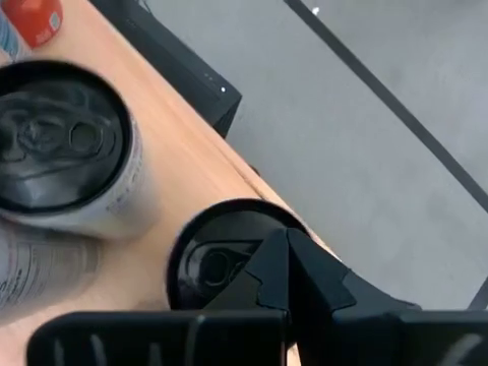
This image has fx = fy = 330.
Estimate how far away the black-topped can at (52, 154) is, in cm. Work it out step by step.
Real span ~ 5.7 cm
Opposite edges: (40, 225), (69, 64)
Span in pixels = sqrt((69 - 40)**2 + (225 - 64)**2) = 164 px
Depth = focal length * real span / span in pixels = 330 * 5.7 / 164 = 11.5 cm
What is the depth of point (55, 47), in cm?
26.8
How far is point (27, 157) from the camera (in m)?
0.107
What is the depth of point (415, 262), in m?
1.392
